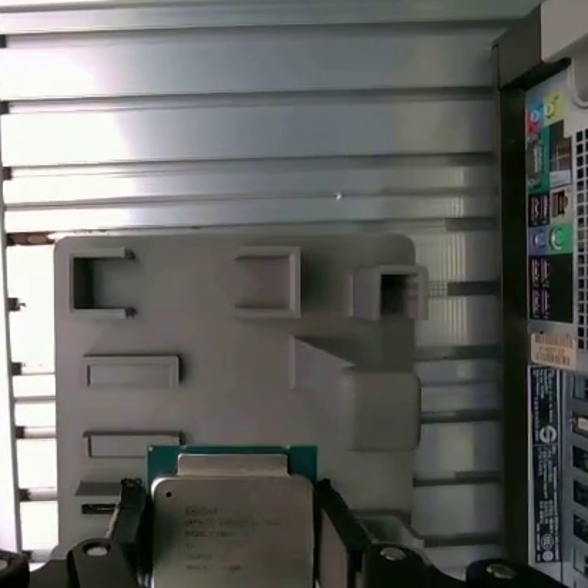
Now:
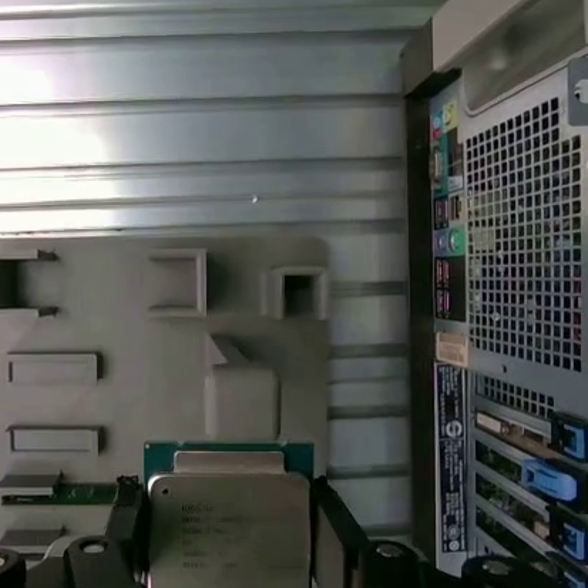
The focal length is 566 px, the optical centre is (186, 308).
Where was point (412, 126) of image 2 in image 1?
[506, 119]
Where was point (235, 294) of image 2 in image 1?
[320, 294]
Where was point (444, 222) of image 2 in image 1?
[544, 219]
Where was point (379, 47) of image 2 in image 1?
[469, 38]
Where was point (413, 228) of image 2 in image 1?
[508, 226]
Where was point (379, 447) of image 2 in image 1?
[466, 453]
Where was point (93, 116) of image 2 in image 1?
[173, 109]
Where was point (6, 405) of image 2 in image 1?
[81, 409]
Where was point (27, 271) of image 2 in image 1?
[102, 270]
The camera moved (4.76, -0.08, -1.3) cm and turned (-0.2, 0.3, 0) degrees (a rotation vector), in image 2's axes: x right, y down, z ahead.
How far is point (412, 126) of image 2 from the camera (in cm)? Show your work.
Match in image 1: (506, 119)
Lens distortion: small
With the camera's turn undone = (506, 119) rotated by (0.2, -0.3, 0) degrees = (502, 117)
Shift in x = 502 - 412 = 90 px
Pixels from centre = 502 - 186 = 316 px
Depth = (focal length * move right - pixels from centre * move ahead) / shift = (566 * 4.76 - 316 * (-1.3)) / 90 = (2694.16 - (-410.8)) / 90 = 3104.96 / 90 = 34.5 cm
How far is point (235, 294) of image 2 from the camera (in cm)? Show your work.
Match in image 1: (320, 294)
Lens distortion: small
With the camera's turn undone = (320, 294) rotated by (0.2, -0.3, 0) degrees = (317, 292)
Shift in x = 317 - 235 = 82 px
Pixels from centre = 317 - 186 = 131 px
Depth = (focal length * move right - pixels from centre * move ahead) / shift = (566 * 4.76 - 131 * (-1.3)) / 82 = (2694.16 - (-170.3)) / 82 = 2864.46 / 82 = 34.9 cm
